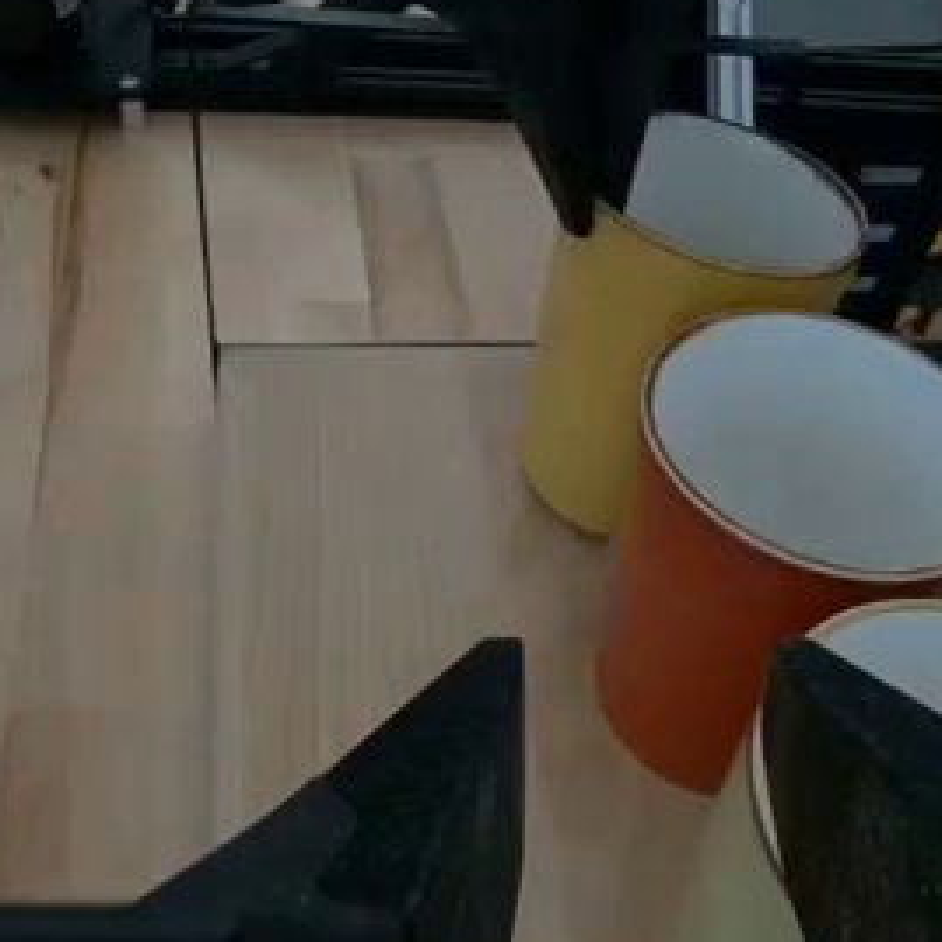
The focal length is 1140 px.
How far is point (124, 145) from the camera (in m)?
0.591
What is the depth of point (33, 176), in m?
0.560
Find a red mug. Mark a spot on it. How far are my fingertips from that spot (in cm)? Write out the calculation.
Where the fingertips would meet: pixel (667, 704), depth ≈ 11.0 cm
Red mug: pixel (817, 530), depth ≈ 26.4 cm
Forward = object depth − fingertip depth = 26.4 − 11.0 = 15.4 cm
Right of the fingertips ≈ 4.9 cm
Down from the fingertips ≈ -1.3 cm
Distance = √(forward² + right² + down²) = √(15.4² + 4.9² + (-1.3)²) = 16.2 cm
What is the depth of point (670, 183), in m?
0.350
